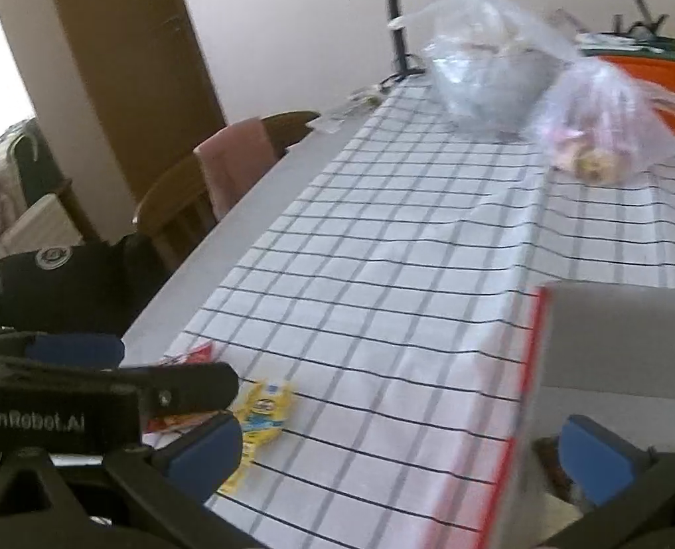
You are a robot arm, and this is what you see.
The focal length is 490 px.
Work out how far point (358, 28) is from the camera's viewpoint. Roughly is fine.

107cm

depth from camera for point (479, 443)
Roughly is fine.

35cm

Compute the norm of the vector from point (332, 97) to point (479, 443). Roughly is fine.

106cm

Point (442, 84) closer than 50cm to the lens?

no

